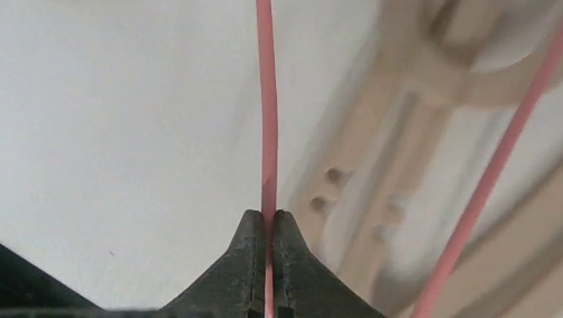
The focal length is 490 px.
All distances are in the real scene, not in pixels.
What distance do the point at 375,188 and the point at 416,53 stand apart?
0.061 meters

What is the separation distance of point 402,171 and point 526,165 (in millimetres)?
52

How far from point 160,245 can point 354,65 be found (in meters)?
0.131

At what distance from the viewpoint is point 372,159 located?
21.6 centimetres

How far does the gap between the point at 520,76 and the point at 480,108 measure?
2.0cm

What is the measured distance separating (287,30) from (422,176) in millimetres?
88

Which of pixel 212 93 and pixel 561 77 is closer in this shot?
pixel 561 77

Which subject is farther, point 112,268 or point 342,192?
point 112,268

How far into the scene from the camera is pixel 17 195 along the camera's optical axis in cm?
25.8

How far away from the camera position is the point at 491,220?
0.212m

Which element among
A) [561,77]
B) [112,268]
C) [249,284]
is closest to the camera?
[249,284]

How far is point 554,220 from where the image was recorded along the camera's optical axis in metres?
0.206

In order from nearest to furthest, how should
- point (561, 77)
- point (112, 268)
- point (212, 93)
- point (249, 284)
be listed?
point (249, 284) → point (561, 77) → point (212, 93) → point (112, 268)

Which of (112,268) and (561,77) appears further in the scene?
(112,268)

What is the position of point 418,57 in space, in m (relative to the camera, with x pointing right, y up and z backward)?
(0.058, 0.043, -0.205)

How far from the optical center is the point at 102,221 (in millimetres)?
250

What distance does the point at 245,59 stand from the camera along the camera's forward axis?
22.3 centimetres

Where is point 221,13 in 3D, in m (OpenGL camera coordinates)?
(-0.028, 0.067, -0.222)

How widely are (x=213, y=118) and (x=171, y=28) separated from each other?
47 mm

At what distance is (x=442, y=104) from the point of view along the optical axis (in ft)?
0.683

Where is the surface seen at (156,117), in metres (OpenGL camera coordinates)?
(-0.061, 0.020, -0.236)

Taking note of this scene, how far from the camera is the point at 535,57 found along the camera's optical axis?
0.654 feet

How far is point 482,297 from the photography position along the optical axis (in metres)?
0.216
